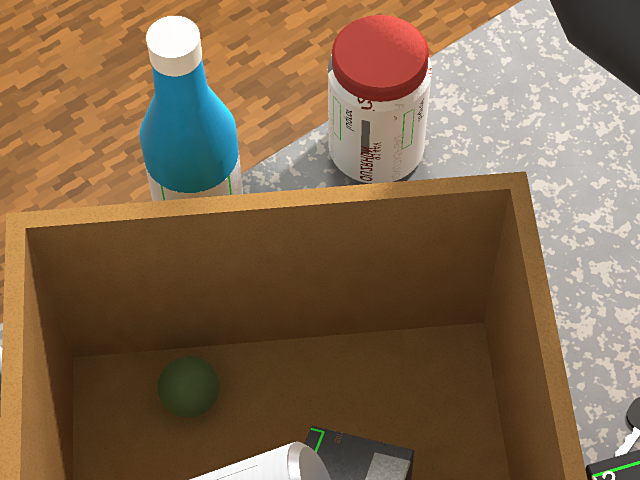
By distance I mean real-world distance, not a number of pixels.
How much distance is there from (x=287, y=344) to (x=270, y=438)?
69 millimetres

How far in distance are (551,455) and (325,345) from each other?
23.2 cm

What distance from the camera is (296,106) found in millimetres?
2107

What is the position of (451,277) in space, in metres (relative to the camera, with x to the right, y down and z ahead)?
(0.084, 0.024, 0.889)

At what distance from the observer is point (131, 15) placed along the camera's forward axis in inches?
86.62

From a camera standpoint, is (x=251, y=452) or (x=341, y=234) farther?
(x=251, y=452)

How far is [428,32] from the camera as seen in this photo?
2177mm

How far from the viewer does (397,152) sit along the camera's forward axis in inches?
38.30

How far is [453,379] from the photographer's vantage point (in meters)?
0.927

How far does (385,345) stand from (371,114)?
15.5 cm

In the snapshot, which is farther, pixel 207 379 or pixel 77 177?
pixel 77 177

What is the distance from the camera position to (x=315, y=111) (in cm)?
210.2

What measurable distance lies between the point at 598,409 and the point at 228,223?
0.286 metres

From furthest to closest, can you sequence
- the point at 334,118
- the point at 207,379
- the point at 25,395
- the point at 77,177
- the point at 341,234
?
the point at 77,177, the point at 334,118, the point at 207,379, the point at 341,234, the point at 25,395

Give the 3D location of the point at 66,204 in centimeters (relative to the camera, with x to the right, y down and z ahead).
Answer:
(-36.6, -5.1, 202.1)

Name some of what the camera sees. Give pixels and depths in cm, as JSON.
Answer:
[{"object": "bottle", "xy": [186, 121], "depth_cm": 82.7}, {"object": "jar", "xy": [378, 98], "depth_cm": 92.0}]

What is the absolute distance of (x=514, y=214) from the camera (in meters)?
0.798

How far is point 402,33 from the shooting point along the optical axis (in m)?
0.935
